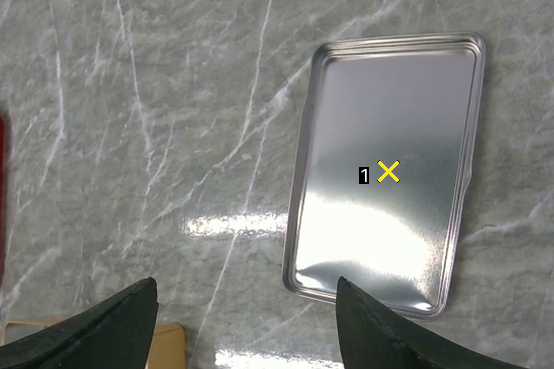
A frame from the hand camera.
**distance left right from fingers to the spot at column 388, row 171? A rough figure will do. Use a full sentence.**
The lateral offset of the spot at column 388, row 171 from the gripper fingertips is 98 mm to the right.

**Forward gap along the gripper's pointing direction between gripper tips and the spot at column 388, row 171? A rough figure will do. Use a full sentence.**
Counting only the direction the gripper points, the spot at column 388, row 171 is ahead of the jaw tips by 143 mm.

